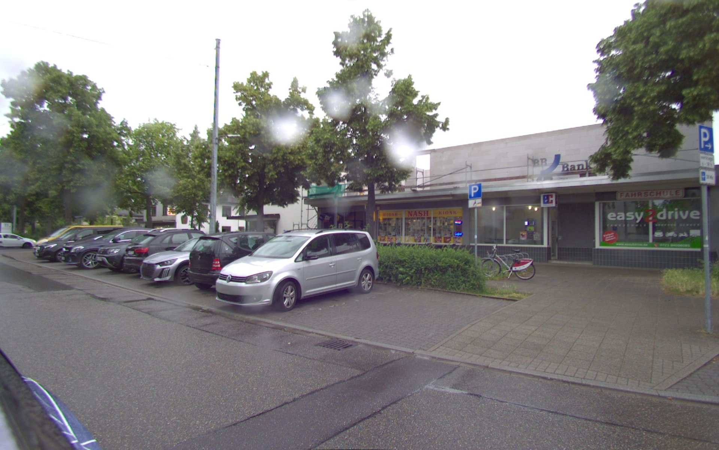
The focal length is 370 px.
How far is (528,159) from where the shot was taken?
1863 cm

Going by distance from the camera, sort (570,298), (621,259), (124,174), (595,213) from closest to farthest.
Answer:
(570,298)
(621,259)
(595,213)
(124,174)

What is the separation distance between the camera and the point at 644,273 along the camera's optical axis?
14308 millimetres

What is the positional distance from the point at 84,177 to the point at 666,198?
34.1 meters

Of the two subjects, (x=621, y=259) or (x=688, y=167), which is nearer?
(x=688, y=167)

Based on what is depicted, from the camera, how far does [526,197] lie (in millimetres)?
19003

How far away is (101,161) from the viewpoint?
28.6 metres

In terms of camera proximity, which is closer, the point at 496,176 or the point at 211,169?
the point at 496,176

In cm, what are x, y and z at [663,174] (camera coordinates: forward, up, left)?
(1446, 185, -1199)

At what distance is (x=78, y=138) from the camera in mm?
25258

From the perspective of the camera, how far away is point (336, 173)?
18728mm

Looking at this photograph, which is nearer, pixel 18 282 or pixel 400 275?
pixel 400 275

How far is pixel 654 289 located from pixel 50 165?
112 feet

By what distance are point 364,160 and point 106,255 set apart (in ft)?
40.9

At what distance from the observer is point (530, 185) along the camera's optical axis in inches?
691

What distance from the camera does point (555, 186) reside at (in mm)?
16873

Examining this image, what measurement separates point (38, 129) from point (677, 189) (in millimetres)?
39725

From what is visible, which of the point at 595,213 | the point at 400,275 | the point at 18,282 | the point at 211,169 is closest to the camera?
the point at 400,275

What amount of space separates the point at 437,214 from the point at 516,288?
505 inches

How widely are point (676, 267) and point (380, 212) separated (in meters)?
15.6

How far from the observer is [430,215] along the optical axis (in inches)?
889

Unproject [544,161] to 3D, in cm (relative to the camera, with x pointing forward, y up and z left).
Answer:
(1799, 292, -919)

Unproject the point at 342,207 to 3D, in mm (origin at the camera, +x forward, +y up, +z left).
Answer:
(27089, 1119, 819)
